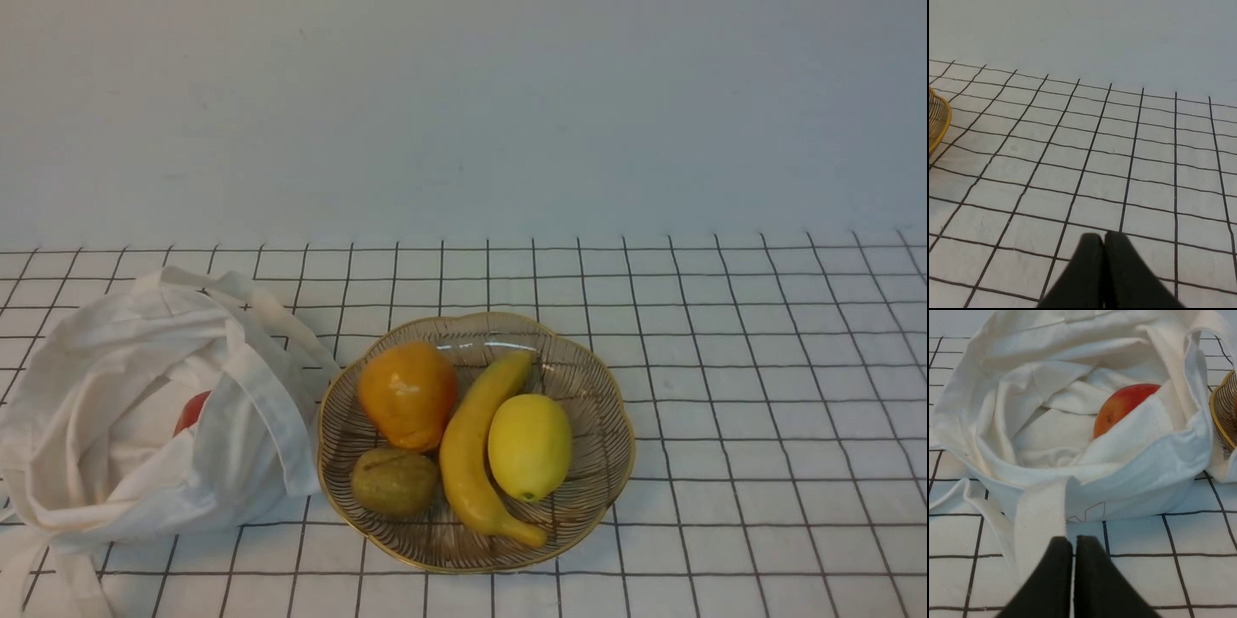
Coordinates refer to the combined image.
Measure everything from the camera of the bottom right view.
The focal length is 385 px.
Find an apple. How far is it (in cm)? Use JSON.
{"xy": [1118, 408], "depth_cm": 29.7}
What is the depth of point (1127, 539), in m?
0.283
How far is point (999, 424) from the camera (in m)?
0.311
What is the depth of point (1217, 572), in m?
0.267
